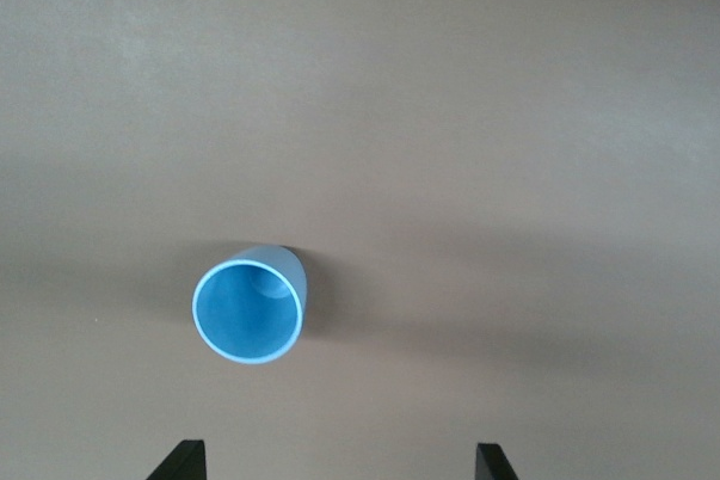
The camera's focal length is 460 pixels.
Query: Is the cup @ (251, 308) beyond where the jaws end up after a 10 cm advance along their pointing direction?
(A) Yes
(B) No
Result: A
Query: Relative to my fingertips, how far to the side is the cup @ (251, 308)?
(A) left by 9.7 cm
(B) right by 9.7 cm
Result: A
